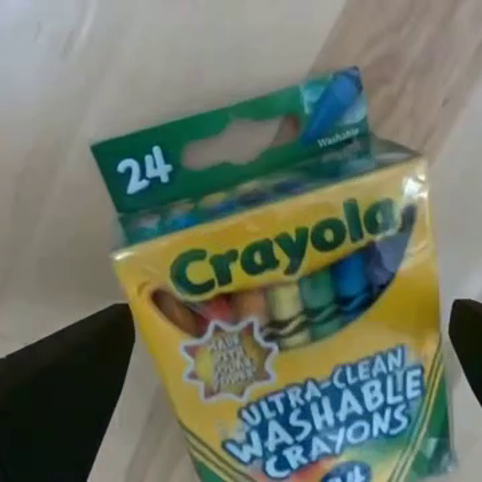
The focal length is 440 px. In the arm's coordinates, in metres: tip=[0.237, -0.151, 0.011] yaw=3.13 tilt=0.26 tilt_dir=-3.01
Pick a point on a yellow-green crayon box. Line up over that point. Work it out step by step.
Yellow-green crayon box: at (275, 259)
Spot straight below the gripper: (290, 321)
Gap right in the picture ≈ -0.009 m
Gap up in the picture ≈ 0.022 m
Picture right, in the arm's axes = (cos(yaw), sin(yaw)) = (cos(3.13), sin(3.13)) = (-1.000, 0.012)
Picture up, in the arm's axes = (-sin(yaw), cos(yaw)) = (-0.012, -1.000)
Move = gap right × picture right + gap up × picture up = -0.009 × (-1.000, 0.012) + 0.022 × (-0.012, -1.000) = (0.009, -0.022) m
Target = tip + move = (0.237, -0.151) + (0.009, -0.022) = (0.246, -0.173) m
Length of the move = √(0.009² + (-0.022)²) = 0.024 m
Lined up already (within 0.02 m)? 0.024 ≥ 0.02, so no
